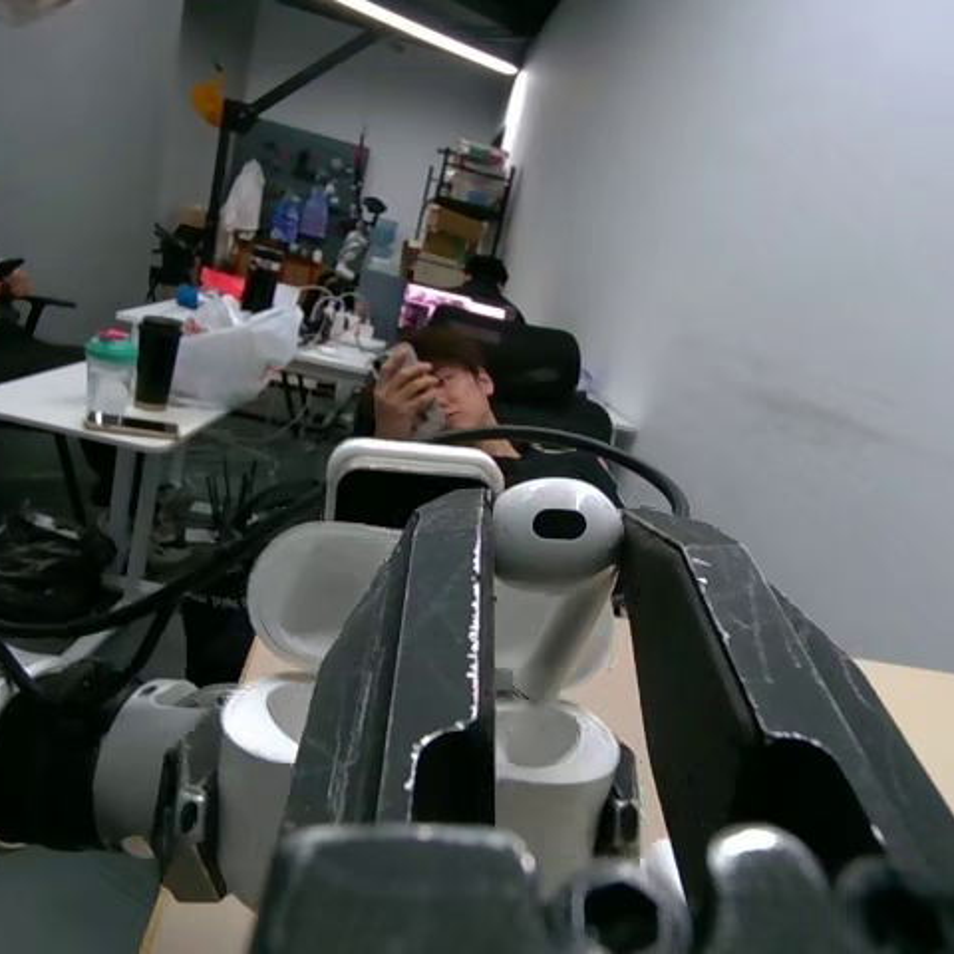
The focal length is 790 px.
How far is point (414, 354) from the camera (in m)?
1.13
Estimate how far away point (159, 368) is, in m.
1.39
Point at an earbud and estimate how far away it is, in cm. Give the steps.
Location: (559, 527)
Edges: (558, 477), (558, 591)
Span in the image = 591 - 477 = 114 px
Physical span ≈ 1.5 cm
Depth = focal length * physical span / span in the image = 790 * 1.5 / 114 = 10.4 cm
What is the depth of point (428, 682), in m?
0.06
